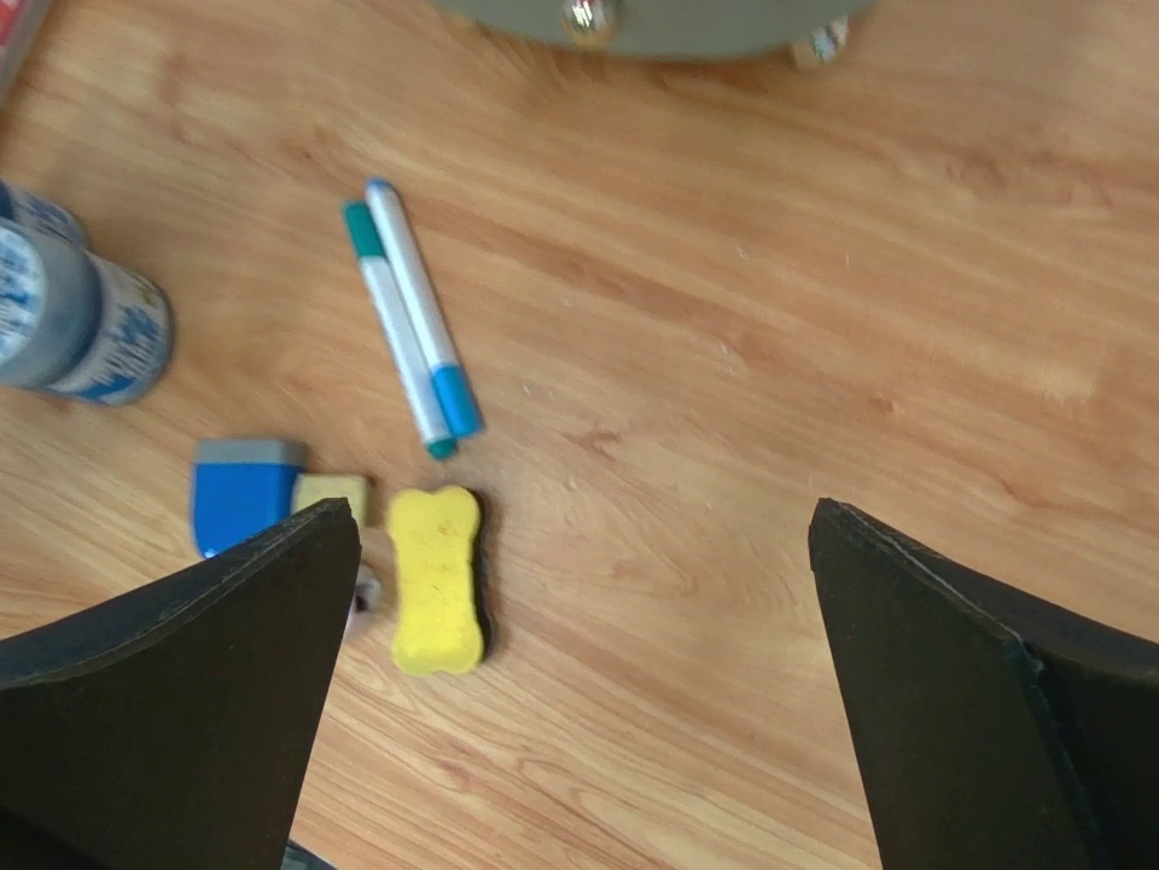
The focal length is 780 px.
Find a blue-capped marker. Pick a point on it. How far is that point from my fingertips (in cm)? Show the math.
Where the fingertips would meet: pixel (580, 522), depth ≈ 14.9 cm
Blue-capped marker: pixel (452, 388), depth ≈ 32.1 cm
Forward = object depth − fingertip depth = 32.1 − 14.9 = 17.2 cm
Right of the fingertips ≈ -5.4 cm
Down from the fingertips ≈ -3.5 cm
Total distance = √(forward² + right² + down²) = √(17.2² + (-5.4)² + (-3.5)²) = 18.4 cm
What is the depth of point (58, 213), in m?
0.37
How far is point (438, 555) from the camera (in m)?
0.30
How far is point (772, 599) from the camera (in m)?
0.30
